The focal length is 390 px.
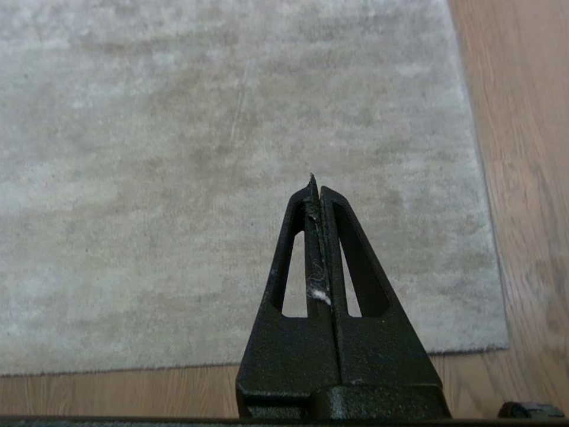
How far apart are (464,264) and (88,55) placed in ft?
2.859

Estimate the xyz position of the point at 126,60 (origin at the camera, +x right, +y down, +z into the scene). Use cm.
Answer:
(-33.8, -32.6, 82.2)

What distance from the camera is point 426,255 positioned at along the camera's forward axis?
26.82 inches

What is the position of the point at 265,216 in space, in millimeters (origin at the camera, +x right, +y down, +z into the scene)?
(-36, 6, 718)

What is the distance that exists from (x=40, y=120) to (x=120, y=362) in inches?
20.44

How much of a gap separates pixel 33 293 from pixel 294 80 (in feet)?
2.124

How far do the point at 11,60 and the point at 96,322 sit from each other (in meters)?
0.607

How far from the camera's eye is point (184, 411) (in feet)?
2.107

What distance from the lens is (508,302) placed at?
26.13 inches

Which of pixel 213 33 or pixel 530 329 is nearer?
pixel 530 329

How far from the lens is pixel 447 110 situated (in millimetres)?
761

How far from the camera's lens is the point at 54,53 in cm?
83.5

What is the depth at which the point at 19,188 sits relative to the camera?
2.475 ft

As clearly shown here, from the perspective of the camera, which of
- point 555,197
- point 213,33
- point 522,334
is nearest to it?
point 522,334

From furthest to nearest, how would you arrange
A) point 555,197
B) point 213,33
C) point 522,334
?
point 213,33, point 555,197, point 522,334

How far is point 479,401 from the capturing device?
623 mm

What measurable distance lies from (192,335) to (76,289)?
0.773ft

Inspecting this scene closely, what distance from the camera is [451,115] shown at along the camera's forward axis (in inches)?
29.85

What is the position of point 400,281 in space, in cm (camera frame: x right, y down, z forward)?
(20.3, 12.1, 67.3)

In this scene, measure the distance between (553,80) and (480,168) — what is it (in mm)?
262

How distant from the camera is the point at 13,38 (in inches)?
33.46

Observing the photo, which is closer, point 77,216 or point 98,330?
point 98,330

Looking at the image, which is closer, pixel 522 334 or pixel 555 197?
pixel 522 334
